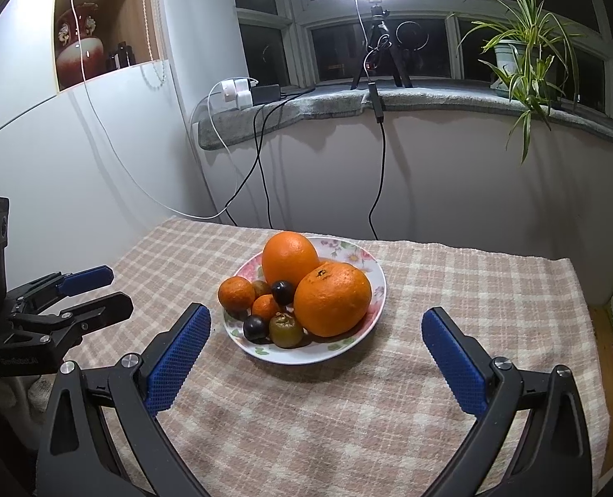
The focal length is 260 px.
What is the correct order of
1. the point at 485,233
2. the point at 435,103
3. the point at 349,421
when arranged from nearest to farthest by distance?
the point at 349,421
the point at 435,103
the point at 485,233

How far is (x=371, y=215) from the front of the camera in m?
0.52

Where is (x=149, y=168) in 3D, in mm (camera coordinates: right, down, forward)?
(-378, -184, 509)

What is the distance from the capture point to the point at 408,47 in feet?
2.62

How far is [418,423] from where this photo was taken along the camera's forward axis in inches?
6.31

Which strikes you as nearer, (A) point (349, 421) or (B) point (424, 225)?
(A) point (349, 421)

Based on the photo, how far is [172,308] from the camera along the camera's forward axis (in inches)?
12.83

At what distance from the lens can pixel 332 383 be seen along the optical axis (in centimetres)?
21.2

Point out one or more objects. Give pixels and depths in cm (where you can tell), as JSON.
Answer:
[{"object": "plate", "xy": [375, 271], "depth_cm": 27.4}, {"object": "smaller mandarin", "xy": [266, 306], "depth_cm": 25.2}, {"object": "brownish-green fruit", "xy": [286, 329], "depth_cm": 22.8}, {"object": "potted spider plant", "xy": [521, 50]}]

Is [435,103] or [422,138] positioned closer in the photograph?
[435,103]

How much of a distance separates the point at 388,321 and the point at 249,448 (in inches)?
7.40

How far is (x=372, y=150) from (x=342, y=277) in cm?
30.6

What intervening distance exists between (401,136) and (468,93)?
0.509ft

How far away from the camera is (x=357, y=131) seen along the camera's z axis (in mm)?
423

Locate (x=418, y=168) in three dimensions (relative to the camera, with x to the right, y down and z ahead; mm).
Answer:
(202, -142, 416)

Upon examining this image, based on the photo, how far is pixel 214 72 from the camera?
1.942 feet

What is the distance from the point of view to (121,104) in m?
0.39

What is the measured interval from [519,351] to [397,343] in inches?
5.32
